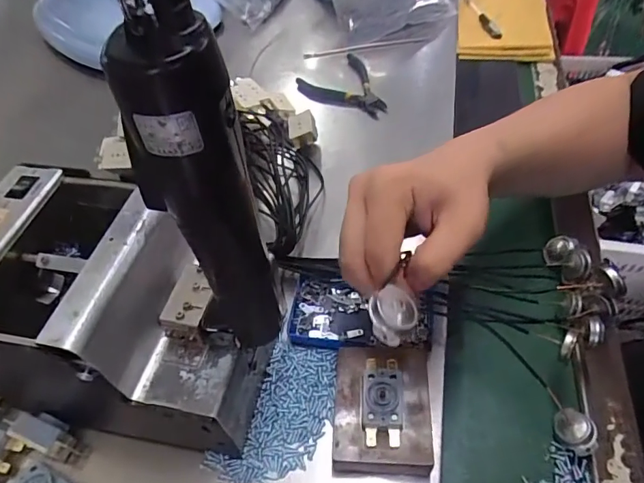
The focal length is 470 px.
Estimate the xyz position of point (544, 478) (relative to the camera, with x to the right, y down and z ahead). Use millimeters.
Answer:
(154, 165, 327)

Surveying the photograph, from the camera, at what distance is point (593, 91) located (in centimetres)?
39.3

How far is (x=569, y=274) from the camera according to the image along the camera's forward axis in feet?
1.309

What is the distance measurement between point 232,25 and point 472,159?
554mm

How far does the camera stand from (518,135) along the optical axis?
0.361 metres

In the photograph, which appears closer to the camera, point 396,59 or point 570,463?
point 570,463

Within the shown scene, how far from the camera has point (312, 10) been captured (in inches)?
28.27

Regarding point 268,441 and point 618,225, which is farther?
point 618,225

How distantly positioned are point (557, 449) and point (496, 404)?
0.160 ft

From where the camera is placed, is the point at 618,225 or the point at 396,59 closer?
the point at 396,59

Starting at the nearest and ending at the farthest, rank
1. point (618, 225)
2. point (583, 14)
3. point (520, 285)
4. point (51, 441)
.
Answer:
point (51, 441) → point (520, 285) → point (618, 225) → point (583, 14)

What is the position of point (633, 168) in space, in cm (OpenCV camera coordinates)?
(27.4, -6.4, 41.4)

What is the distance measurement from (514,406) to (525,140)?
0.205 metres

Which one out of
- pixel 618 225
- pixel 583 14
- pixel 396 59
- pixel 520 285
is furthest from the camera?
pixel 583 14

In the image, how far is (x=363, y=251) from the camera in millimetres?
278

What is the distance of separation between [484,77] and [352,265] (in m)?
0.454

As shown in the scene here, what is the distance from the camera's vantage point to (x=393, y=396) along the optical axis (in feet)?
1.014

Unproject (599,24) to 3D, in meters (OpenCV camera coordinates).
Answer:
(1.012, -0.791, 1.711)

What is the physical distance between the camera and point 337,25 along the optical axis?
685mm

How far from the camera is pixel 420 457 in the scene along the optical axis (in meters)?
0.295

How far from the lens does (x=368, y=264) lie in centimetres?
27.7

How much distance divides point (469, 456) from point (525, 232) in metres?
0.221

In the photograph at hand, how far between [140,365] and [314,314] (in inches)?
5.69
